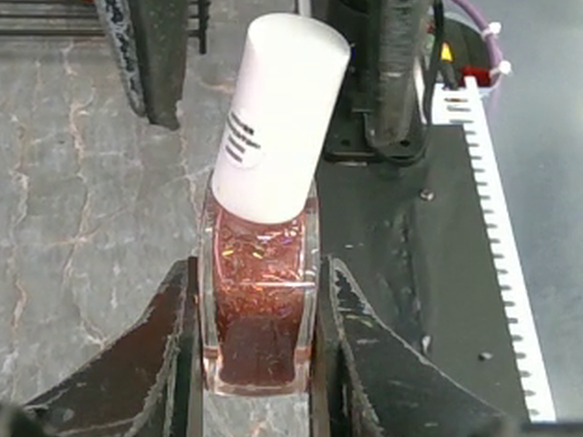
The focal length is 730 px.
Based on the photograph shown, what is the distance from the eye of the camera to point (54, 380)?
0.40m

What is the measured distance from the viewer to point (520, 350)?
426 millimetres

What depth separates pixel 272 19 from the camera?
10.6 centimetres

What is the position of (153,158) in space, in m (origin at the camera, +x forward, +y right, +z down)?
(0.483, -0.092, -0.040)

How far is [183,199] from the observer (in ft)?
1.53

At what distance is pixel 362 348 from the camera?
0.11 m

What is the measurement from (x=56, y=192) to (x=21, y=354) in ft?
0.36

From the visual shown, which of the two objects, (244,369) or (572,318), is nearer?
(244,369)

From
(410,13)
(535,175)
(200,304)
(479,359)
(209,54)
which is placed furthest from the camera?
(209,54)

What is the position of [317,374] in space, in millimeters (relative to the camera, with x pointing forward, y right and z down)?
(129, 4, 27)

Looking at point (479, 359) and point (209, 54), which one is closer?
point (479, 359)

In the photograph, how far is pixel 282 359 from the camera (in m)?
0.13

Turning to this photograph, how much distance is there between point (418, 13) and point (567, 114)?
46.8 cm

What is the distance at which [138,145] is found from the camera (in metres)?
0.49

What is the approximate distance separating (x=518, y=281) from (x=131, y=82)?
38.0 cm

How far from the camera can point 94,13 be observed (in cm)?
54.9

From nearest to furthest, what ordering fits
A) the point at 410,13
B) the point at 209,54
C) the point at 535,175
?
the point at 410,13 < the point at 535,175 < the point at 209,54

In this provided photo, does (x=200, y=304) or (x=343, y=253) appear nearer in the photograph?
(x=200, y=304)

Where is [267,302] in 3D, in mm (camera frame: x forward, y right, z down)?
(121, -4, 14)

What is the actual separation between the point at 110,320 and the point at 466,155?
25.8 centimetres

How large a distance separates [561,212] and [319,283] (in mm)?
387

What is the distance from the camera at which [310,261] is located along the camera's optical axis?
4.82 inches

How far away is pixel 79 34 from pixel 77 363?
25.8 cm
